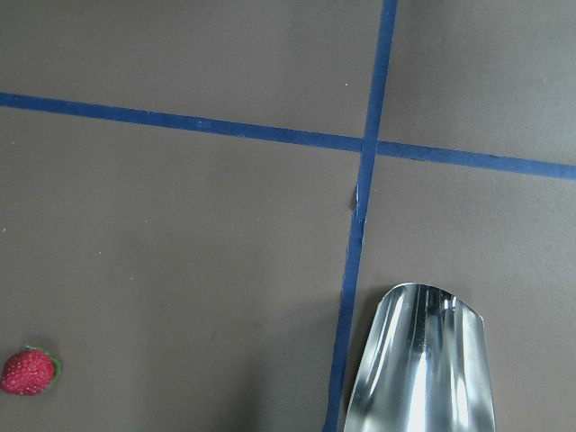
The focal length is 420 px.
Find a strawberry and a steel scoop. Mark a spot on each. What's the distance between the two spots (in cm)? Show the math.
Strawberry: at (29, 372), depth ≈ 29.1 cm
Steel scoop: at (423, 361), depth ≈ 28.5 cm
Offset in the image plane ≈ 27.5 cm
Depth offset = 29.1 - 28.5 = 0.6 cm
Straight-line distance = √(offset in the image plane² + depth offset²) = √(27.5² + 0.6²) = 27.5 cm
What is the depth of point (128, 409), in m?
0.305
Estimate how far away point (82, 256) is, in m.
0.304
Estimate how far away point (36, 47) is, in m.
0.302
